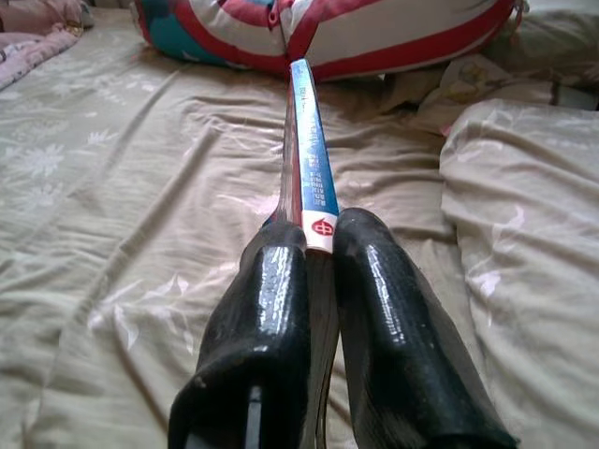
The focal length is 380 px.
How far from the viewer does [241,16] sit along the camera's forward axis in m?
0.81

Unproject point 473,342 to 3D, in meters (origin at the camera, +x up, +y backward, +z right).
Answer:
(-0.118, -0.355, 0.170)

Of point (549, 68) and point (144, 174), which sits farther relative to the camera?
point (549, 68)

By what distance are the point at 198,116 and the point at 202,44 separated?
26.5 cm

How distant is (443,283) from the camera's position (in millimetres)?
424

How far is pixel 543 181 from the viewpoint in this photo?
40.2 cm

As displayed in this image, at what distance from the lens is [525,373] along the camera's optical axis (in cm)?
27.6

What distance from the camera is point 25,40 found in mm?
953

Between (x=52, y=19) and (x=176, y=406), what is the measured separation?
1.31m

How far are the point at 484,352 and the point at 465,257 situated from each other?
117 millimetres

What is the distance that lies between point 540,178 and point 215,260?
0.38 m

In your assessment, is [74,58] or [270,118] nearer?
[270,118]

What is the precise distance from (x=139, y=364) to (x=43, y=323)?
0.386 feet

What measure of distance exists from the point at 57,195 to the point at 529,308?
0.60m

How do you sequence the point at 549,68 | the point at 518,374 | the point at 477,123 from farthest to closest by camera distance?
the point at 549,68 → the point at 477,123 → the point at 518,374

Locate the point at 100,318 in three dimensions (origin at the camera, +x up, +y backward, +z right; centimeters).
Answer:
(-9.9, -37.3, -19.6)

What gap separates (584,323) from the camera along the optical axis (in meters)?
0.27

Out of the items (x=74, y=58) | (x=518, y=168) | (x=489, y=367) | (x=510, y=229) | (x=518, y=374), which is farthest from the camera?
(x=74, y=58)

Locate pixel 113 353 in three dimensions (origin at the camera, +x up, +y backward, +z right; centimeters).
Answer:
(-12.4, -34.7, -17.0)

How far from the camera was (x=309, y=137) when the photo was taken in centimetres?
14.0

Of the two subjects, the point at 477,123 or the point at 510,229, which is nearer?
the point at 510,229

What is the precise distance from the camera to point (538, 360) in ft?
0.90

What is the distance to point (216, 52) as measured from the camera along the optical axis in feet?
2.86
